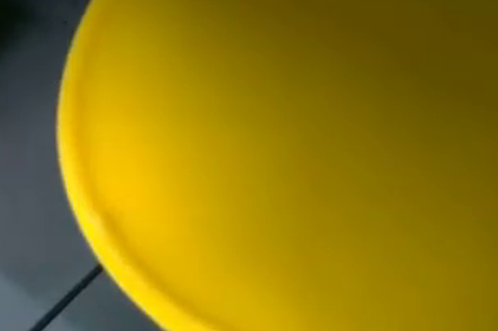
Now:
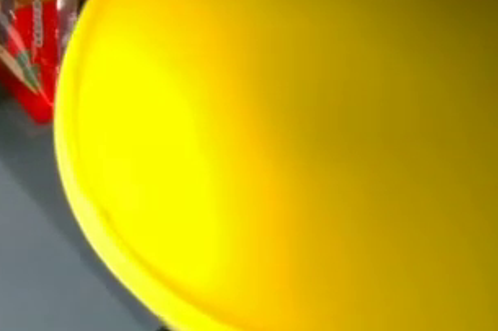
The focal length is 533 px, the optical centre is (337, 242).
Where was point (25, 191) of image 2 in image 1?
out of view
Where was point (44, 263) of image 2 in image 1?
out of view
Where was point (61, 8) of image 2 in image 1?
out of view
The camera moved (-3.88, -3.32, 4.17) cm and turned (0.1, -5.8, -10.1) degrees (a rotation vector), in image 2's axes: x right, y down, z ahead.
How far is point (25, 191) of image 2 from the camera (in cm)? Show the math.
Match in image 1: out of view, so can't triangulate
Depth by eye: about 30.0 cm
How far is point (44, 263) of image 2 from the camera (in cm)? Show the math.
Match in image 1: out of view, so can't triangulate
Depth by eye: about 27.7 cm
